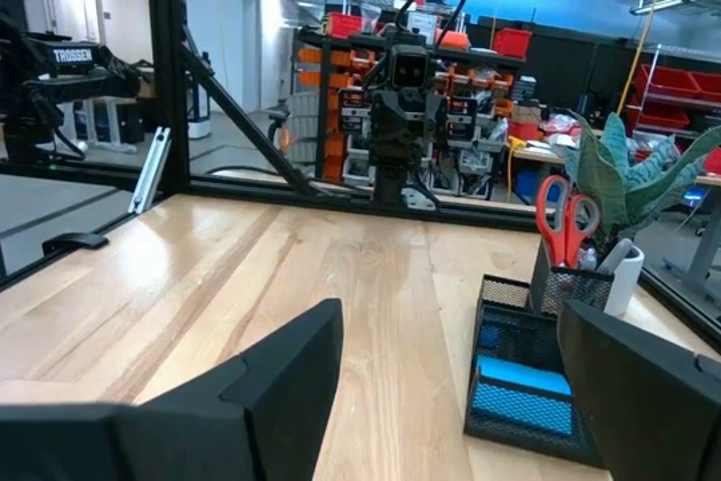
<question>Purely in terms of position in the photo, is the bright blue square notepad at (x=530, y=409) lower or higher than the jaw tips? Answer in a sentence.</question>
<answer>The bright blue square notepad at (x=530, y=409) is lower in the photo.</answer>
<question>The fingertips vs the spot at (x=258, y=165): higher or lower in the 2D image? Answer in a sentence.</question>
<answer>The fingertips are lower in the 2D image.</answer>
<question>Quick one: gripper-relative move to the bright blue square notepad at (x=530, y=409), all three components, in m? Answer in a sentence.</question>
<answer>Measured from the fingertips in the gripper frame, the bright blue square notepad at (x=530, y=409) lies 0.083 metres right, 0.177 metres down and 0.164 metres forward.</answer>
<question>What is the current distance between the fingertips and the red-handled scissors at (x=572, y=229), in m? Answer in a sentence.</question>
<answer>The distance separating the red-handled scissors at (x=572, y=229) from the fingertips is 0.355 metres.</answer>
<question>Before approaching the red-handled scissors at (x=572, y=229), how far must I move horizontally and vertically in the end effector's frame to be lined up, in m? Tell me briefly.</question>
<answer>You'd move 0.154 metres right and 0.082 metres down.</answer>
